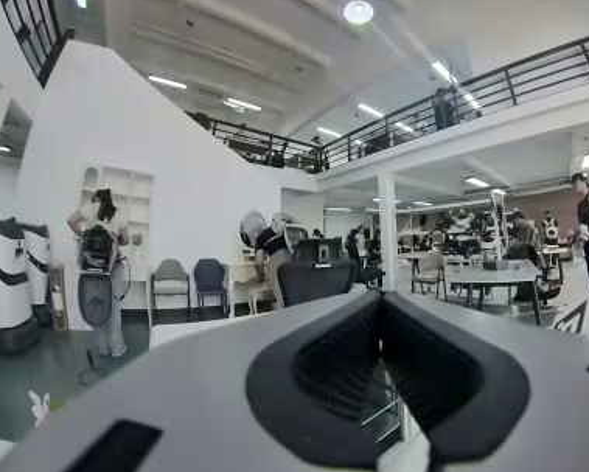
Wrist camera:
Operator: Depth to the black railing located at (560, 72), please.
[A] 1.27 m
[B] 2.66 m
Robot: [A] 1.27 m
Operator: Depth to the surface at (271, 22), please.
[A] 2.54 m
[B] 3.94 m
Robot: [B] 3.94 m
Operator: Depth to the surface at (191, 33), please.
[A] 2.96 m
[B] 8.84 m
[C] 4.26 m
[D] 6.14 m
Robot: [C] 4.26 m
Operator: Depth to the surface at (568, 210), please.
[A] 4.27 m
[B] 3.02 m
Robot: [B] 3.02 m
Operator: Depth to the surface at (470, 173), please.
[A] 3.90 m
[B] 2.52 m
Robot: [A] 3.90 m
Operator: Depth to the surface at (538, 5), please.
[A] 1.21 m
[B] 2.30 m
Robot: [A] 1.21 m
